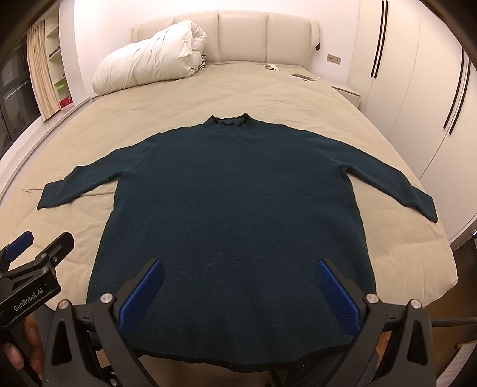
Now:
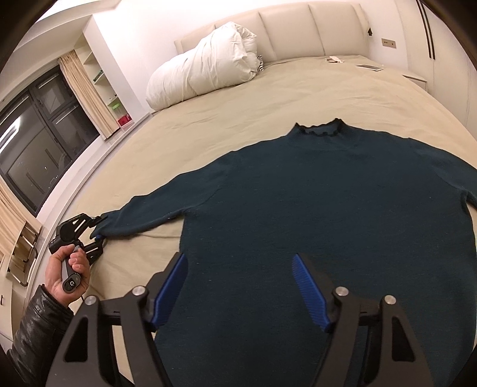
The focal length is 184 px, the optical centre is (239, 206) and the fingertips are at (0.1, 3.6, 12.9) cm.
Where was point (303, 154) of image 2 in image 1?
[211, 136]
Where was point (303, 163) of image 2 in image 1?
[209, 142]
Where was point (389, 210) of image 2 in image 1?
[268, 173]
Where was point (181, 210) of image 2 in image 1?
[117, 172]
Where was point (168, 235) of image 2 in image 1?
[106, 192]
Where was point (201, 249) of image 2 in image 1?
[130, 197]
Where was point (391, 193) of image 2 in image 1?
[272, 163]
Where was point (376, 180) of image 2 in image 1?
[262, 154]
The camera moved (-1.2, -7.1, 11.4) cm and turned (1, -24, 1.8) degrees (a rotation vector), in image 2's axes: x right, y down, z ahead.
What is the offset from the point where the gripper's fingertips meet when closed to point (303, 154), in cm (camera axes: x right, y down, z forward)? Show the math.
Same point in image 1: (211, 136)
Lens distortion: too large to triangulate
Depth by eye ~ 31.5 cm
Right of the camera ~ 11.9 cm
Down from the camera ~ -9.8 cm
From the fingertips = (right, down, depth) - fingertips = (11.9, -9.8, 31.5) - (0.1, 3.6, 12.9) = (11.8, -13.4, 18.6) cm
Is that point where the fingertips would close? no
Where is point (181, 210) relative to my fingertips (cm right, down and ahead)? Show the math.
Same point in image 1: (117, 172)
Lens distortion: too large to triangulate
Depth by eye ~ 33.0 cm
Right of the camera ~ -10.7 cm
Down from the camera ~ 0.7 cm
From the fingertips = (right, down, depth) - fingertips = (-10.7, 0.7, 33.0) - (0.1, 3.6, 12.9) = (-10.8, -2.9, 20.1) cm
Is that point where the fingertips would close? no
